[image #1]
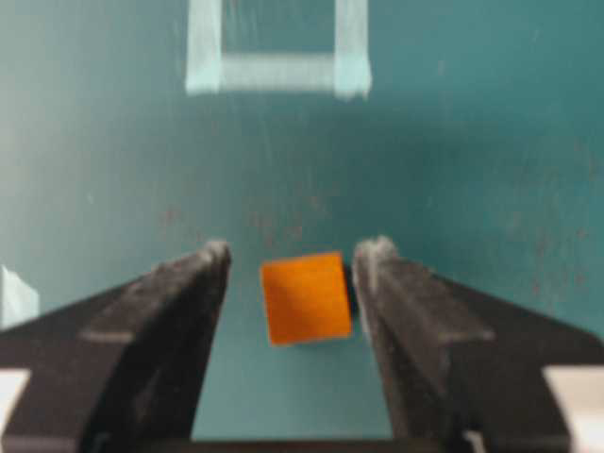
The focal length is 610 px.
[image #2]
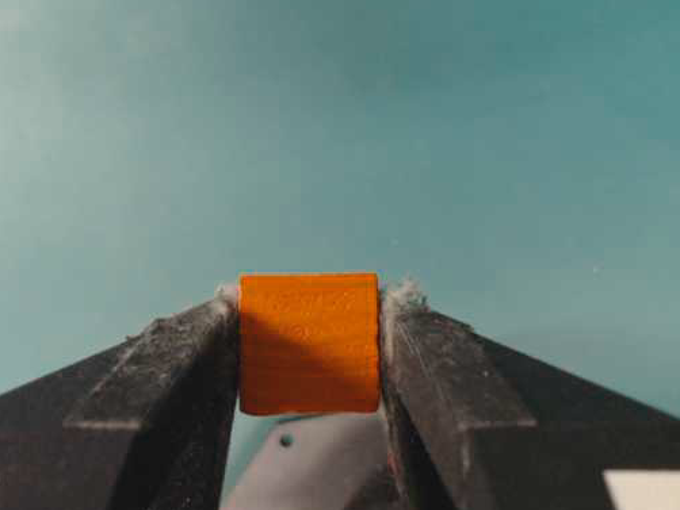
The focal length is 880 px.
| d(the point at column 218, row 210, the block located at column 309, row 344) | 0.21 metres |
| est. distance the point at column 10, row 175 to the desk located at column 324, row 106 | 0.13 metres |
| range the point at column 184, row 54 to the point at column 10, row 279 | 0.12 metres |
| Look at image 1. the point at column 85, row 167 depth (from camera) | 0.20 metres |
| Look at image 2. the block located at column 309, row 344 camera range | 0.15 metres |
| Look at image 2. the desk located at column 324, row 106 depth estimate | 0.35 metres |
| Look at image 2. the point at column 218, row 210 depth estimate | 0.35 metres |
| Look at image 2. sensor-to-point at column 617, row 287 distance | 0.34 metres |
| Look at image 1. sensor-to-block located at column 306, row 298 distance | 0.19 metres |
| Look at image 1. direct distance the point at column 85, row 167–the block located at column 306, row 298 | 0.09 metres |
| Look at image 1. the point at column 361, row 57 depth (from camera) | 0.22 metres |
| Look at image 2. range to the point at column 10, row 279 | 0.36 metres |
